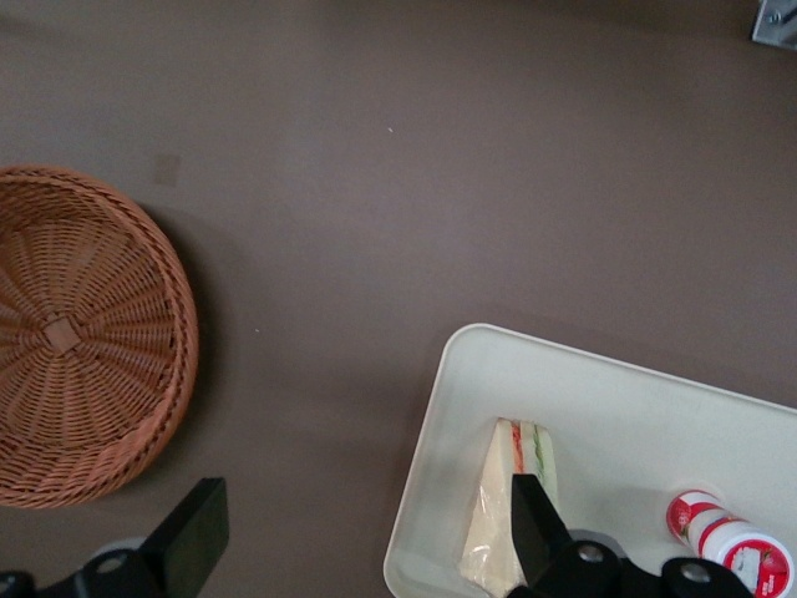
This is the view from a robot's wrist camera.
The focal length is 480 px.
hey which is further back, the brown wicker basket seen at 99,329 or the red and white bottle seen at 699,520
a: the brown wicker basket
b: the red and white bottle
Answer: a
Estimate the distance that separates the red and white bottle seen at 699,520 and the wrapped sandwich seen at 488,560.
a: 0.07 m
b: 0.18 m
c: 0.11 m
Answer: b
